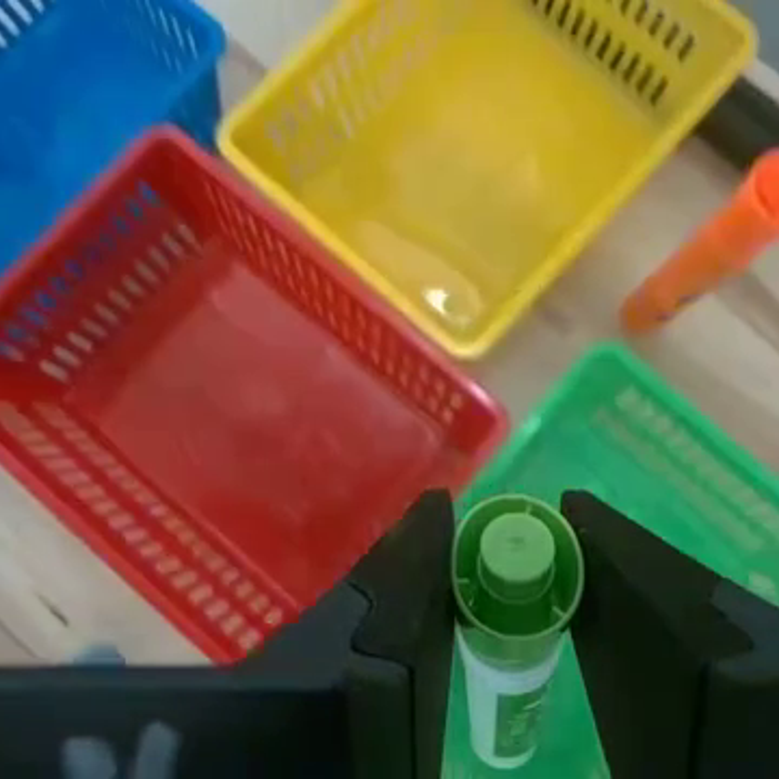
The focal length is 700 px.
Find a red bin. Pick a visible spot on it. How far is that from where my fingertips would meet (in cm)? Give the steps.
Where the fingertips would meet: pixel (507, 512), depth ≈ 10.9 cm
Red bin: pixel (185, 377), depth ≈ 27.1 cm
Ahead = object depth - fingertip depth = 27.1 - 10.9 = 16.2 cm
Right of the fingertips ≈ -10.9 cm
Down from the fingertips ≈ -2.4 cm
Distance = sqrt(ahead^2 + right^2 + down^2) = sqrt(16.2^2 + (-10.9)^2 + (-2.4)^2) = 19.7 cm
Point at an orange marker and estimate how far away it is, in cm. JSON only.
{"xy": [775, 206], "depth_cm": 16.1}
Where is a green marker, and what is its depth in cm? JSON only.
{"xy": [516, 555], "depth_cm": 8.5}
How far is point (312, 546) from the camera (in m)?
0.262
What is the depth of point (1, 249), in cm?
27.5
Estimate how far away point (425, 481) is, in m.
0.262
